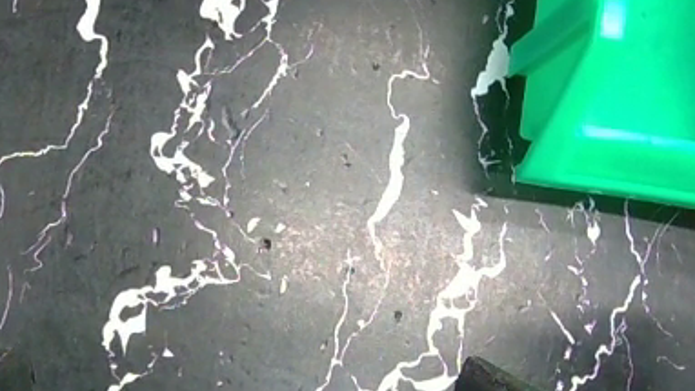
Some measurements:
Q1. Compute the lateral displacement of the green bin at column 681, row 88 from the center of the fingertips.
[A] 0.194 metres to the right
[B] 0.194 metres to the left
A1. [A] 0.194 metres to the right

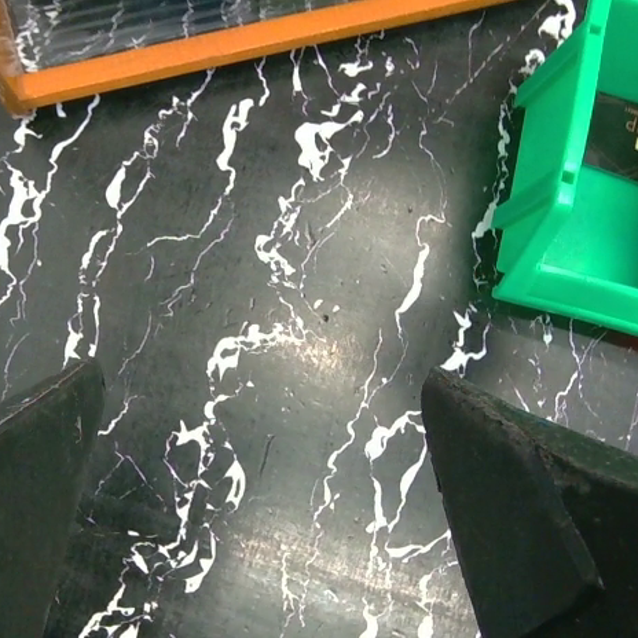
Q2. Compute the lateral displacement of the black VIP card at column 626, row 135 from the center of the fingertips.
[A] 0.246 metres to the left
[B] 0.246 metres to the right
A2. [B] 0.246 metres to the right

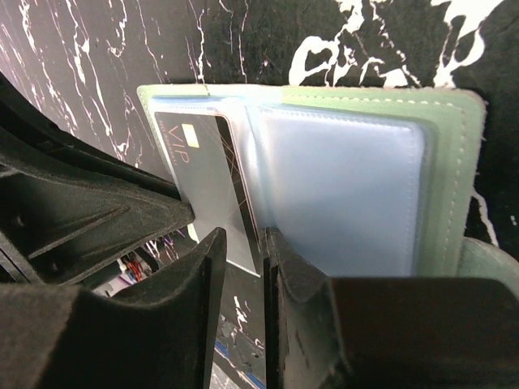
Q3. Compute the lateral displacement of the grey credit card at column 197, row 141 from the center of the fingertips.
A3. 0.020 metres to the left

